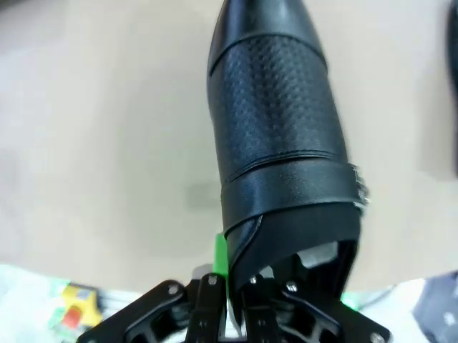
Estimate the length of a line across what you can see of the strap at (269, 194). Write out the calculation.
Physical size: about 6.1 cm
Edge pixels: (222, 205), (356, 174)
Size in the image = sqrt((356 - 222)^2 + (205 - 174)^2) = 138 px
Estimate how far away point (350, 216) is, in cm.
9.5
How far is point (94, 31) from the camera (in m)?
0.22
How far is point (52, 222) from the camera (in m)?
0.28
